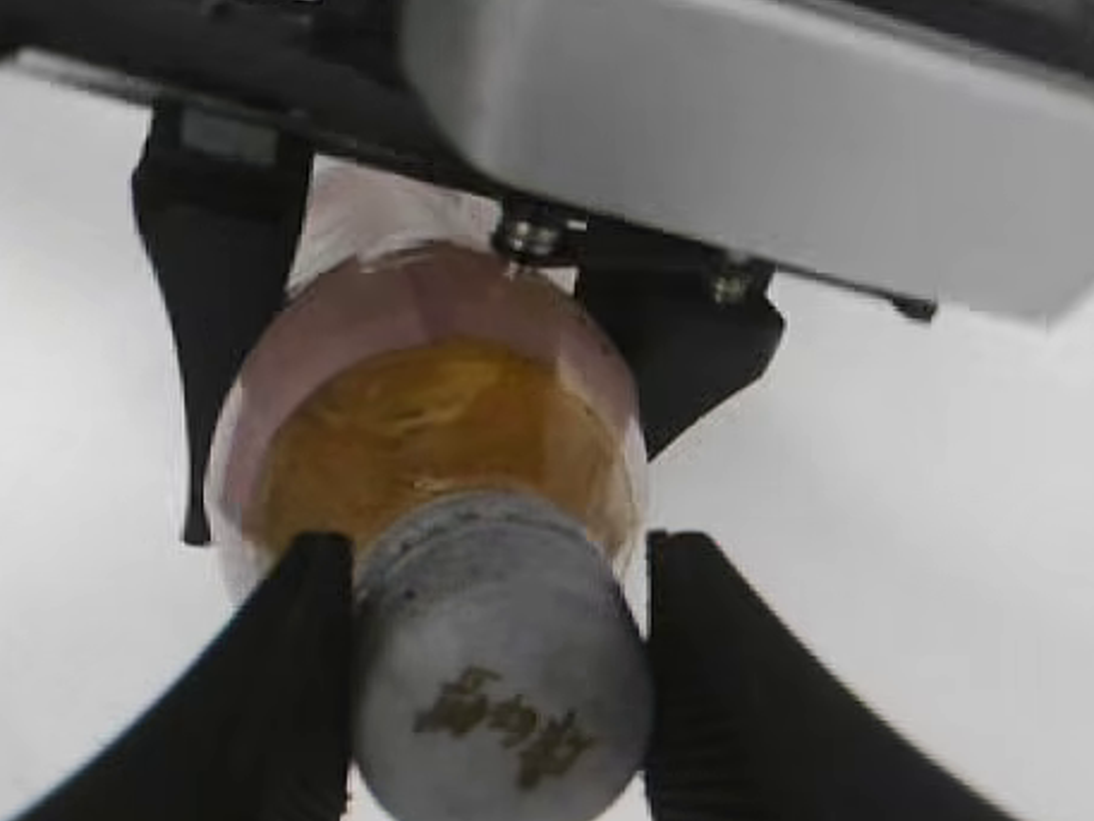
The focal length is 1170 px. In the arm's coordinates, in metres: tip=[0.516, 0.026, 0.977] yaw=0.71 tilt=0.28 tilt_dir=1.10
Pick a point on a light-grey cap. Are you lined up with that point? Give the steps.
Light-grey cap: at (499, 702)
Spot straight below the gripper: (504, 627)
Gap right in the image ≈ -0.004 m
Gap up in the image ≈ 0.003 m
Image right, in the arm's axes = (cos(yaw), sin(yaw)) = (cos(0.71), sin(0.71)) = (0.758, 0.652)
Image up, in the arm's axes = (-sin(yaw), cos(yaw)) = (-0.652, 0.758)
Move = gap right × image right + gap up × image up = -0.004 × (0.758, 0.652) + 0.003 × (-0.652, 0.758) = (-0.005, 0.000) m
Goal = tip + move = (0.516, 0.026) + (-0.005, 0.000) = (0.511, 0.026) m
Distance to move = √((-0.005)² + 0.000²) = 0.005 m
Lined up (within 0.02 m)? 0.005 < 0.02, so yes
